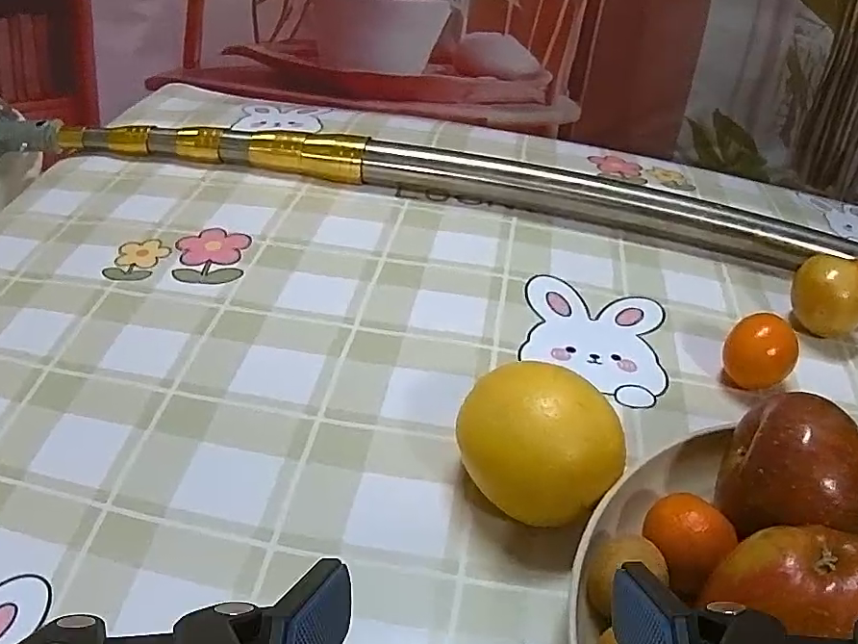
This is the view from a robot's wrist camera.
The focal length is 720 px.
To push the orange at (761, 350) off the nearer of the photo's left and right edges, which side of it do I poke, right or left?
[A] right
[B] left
B

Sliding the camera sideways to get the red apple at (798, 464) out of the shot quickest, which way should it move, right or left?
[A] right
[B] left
B

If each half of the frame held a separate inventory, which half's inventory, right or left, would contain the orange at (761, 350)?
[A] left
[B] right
B

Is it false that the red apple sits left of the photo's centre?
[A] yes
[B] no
A

